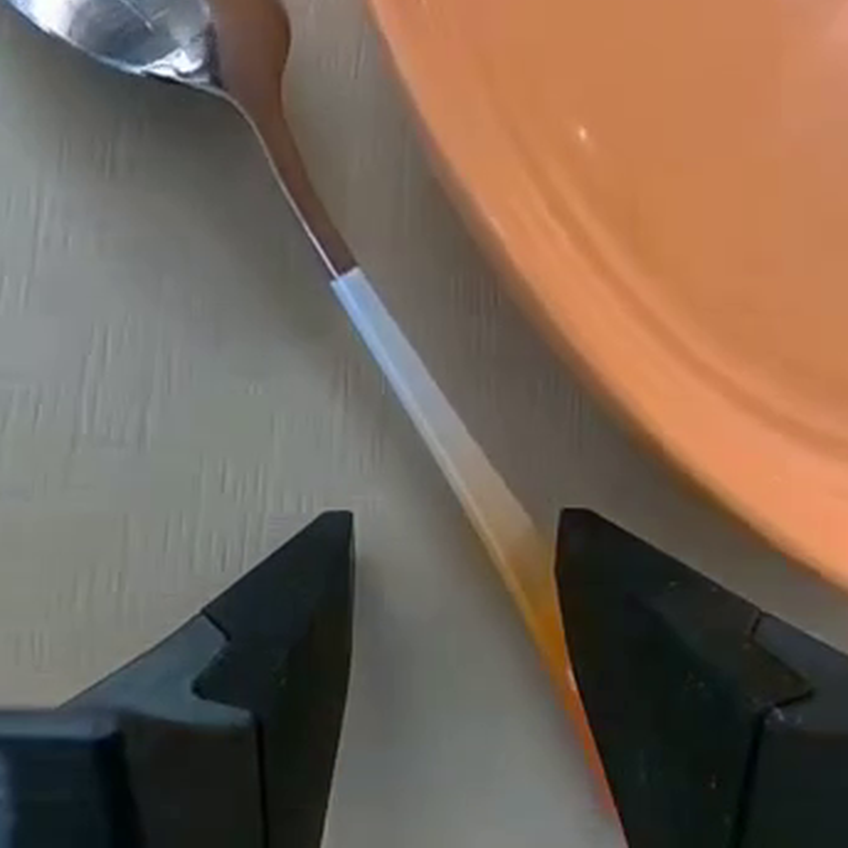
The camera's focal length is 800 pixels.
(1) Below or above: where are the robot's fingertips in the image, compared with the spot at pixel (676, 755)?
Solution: The robot's fingertips appear above the spot at pixel (676, 755) in the image.
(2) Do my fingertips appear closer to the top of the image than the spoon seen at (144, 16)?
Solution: No.
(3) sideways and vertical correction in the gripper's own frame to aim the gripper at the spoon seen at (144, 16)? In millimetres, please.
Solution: The gripper should go 41 mm to the left and 68 mm up.
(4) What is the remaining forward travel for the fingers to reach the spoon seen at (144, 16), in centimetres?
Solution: Approximately 1.4 cm.
